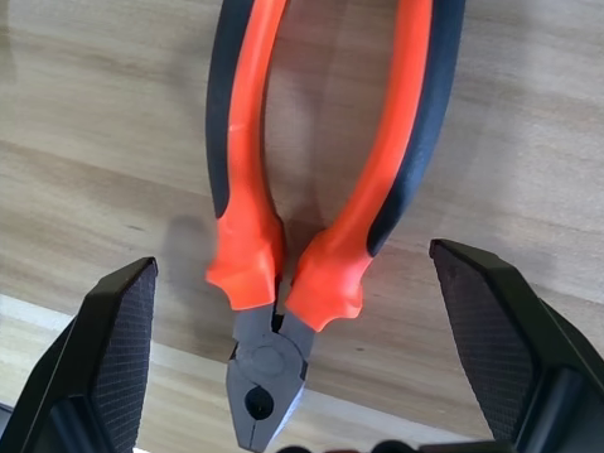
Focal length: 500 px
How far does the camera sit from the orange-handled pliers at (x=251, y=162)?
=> 0.125 m.
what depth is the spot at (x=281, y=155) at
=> 0.138 m.
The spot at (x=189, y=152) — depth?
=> 0.142 m.
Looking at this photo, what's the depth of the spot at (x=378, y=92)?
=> 0.129 m.
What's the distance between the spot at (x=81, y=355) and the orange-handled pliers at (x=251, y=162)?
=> 0.062 m.
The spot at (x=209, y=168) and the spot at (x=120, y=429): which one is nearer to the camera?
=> The spot at (x=120, y=429).
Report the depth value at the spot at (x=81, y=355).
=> 0.083 m.
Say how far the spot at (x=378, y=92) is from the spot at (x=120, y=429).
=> 0.098 m.
